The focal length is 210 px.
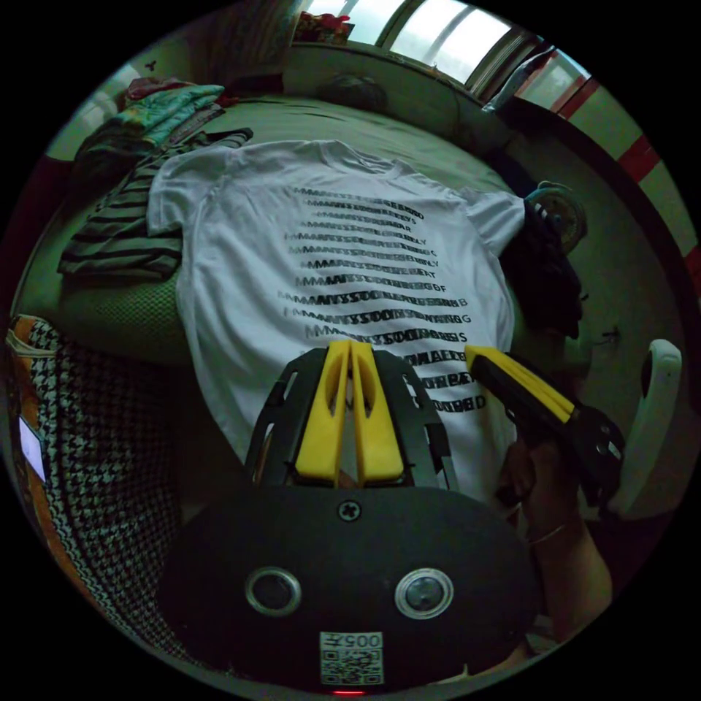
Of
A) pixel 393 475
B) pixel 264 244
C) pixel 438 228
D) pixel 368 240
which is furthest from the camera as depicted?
pixel 438 228

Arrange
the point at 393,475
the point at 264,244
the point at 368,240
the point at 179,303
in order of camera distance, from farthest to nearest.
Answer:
1. the point at 368,240
2. the point at 264,244
3. the point at 179,303
4. the point at 393,475

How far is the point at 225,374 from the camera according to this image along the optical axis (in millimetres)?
183

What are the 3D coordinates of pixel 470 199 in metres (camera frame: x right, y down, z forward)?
(0.286, -0.380, 0.362)

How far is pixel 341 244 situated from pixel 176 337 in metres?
0.234

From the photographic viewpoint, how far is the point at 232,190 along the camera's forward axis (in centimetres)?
20.7

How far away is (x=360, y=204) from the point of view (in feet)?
0.890

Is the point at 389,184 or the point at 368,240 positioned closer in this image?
the point at 368,240

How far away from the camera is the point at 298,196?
0.245 metres

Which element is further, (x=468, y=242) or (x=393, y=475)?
(x=468, y=242)

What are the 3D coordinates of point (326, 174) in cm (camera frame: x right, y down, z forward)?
(-4.6, -31.1, 26.9)

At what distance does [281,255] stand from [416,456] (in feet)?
0.794

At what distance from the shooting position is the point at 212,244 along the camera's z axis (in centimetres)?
19.2

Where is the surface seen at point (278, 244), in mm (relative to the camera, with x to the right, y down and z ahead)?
(-92, -137, 222)

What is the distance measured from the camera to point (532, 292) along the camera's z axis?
294 millimetres

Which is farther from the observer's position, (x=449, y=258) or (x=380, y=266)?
(x=449, y=258)

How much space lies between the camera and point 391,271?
248mm

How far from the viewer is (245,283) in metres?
0.195

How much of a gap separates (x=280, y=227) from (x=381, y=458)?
0.281 meters

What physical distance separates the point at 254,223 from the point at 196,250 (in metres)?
0.083

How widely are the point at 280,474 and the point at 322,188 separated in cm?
36.7

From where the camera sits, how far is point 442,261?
0.933 ft

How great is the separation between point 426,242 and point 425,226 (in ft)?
0.139
